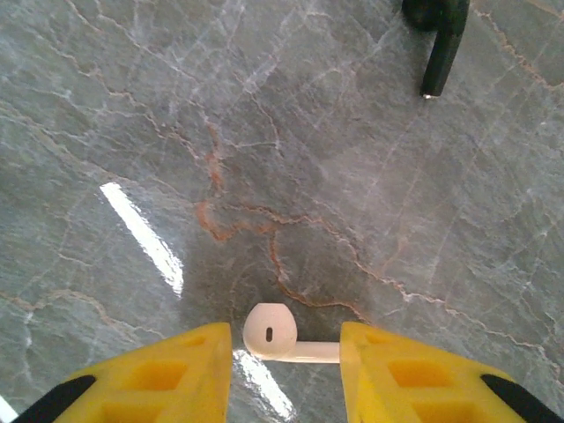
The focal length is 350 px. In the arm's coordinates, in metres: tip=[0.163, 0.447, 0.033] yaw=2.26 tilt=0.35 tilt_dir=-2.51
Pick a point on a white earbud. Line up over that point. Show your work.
White earbud: pixel (278, 337)
Where the gripper would land: (286, 328)
Offset right in the picture: about -0.003 m
Offset up in the picture: about -0.002 m
Picture right, in the arm's axes = (cos(yaw), sin(yaw)) = (cos(2.26), sin(2.26)) = (-0.636, 0.772)
Picture up, in the arm's axes = (-sin(yaw), cos(yaw)) = (-0.772, -0.636)
Move = offset right * picture right + offset up * picture up = -0.003 * (-0.636, 0.772) + (-0.002) * (-0.772, -0.636) = (0.003, -0.001) m
New position = tip + move = (0.163, 0.447) + (0.003, -0.001) = (0.166, 0.446) m
Length of the move = sqrt(0.003^2 + (-0.001)^2) = 0.003 m
Already lined up (within 0.02 m)? 0.003 < 0.02, so yes
